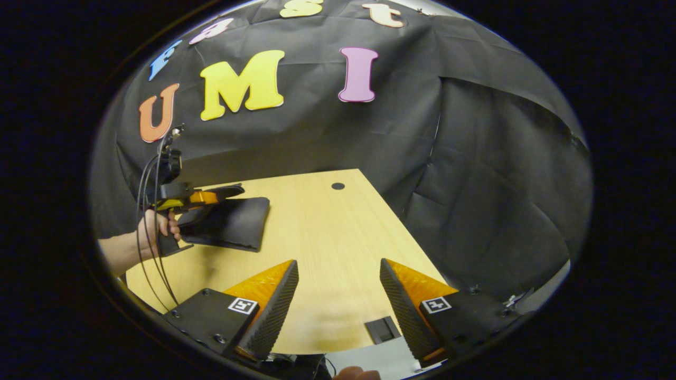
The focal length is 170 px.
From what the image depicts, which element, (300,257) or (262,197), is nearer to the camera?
(300,257)

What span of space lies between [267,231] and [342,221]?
230 millimetres

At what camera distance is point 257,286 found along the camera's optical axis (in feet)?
0.305

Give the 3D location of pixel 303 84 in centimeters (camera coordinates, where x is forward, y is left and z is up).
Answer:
(50.7, 13.4, 47.3)

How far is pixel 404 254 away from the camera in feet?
1.303

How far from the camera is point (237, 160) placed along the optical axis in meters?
0.634

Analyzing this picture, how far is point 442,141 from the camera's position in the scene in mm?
723

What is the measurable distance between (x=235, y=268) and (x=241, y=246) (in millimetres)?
81

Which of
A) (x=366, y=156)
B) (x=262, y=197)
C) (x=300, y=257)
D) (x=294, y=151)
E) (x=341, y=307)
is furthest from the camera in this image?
(x=366, y=156)

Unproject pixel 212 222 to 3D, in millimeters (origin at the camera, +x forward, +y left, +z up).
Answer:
(430, 408, -103)

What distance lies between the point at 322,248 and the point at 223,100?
706 millimetres

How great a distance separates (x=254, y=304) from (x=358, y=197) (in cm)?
57.8

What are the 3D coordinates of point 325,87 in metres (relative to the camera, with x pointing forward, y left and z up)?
(0.537, 0.053, 0.467)

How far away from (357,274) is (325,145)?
1.941 ft

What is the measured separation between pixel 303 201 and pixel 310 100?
0.445 m

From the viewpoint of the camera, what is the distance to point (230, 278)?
0.304 m

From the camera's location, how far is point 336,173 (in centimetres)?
80.0

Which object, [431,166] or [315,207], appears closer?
[315,207]

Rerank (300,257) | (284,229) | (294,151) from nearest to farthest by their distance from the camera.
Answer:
(300,257) < (284,229) < (294,151)

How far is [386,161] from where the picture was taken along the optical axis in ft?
2.700

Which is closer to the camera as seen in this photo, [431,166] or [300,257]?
[300,257]

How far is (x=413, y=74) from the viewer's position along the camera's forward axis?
1.832 feet

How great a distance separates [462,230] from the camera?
2.471ft
